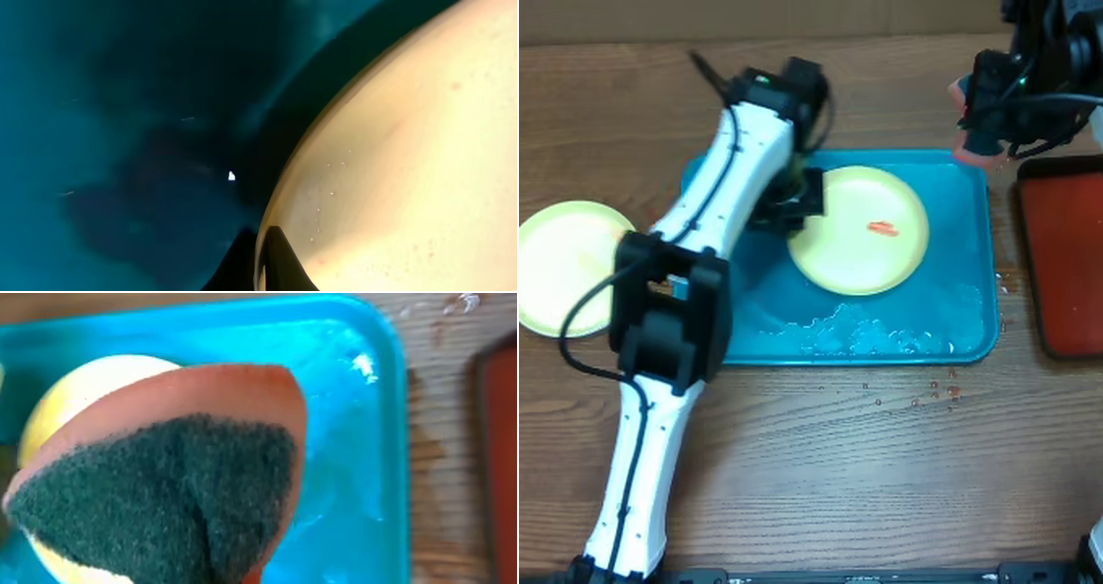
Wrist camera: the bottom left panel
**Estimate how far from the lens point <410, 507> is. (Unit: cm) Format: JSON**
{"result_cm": 31.6}

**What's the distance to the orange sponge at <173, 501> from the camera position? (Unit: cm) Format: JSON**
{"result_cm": 7.3}

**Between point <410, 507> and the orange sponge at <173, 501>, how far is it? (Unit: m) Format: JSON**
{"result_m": 0.268}

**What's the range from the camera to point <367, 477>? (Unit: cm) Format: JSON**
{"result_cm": 31.7}

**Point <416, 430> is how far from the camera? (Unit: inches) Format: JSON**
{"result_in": 12.3}

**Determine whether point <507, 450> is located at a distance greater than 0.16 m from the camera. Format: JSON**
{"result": true}

